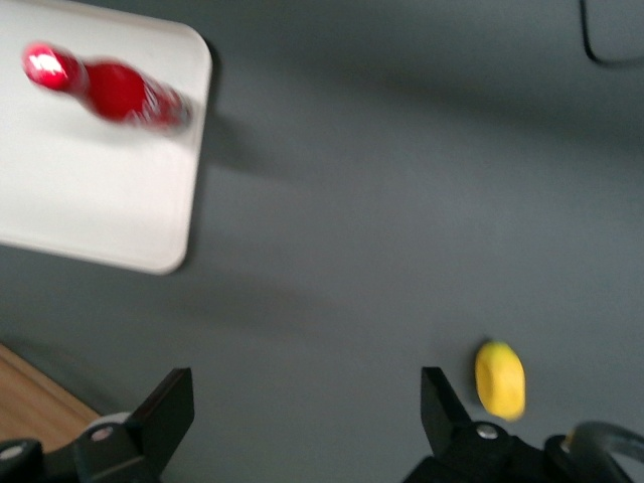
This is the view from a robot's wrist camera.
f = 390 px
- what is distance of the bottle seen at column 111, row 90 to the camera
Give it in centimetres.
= 28.9
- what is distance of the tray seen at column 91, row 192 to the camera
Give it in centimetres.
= 43.5
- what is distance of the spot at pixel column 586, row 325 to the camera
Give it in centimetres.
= 45.3
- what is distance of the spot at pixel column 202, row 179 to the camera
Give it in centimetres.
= 43.2
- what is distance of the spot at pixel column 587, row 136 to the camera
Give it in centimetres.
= 42.0
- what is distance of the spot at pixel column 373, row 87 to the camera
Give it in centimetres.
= 41.4
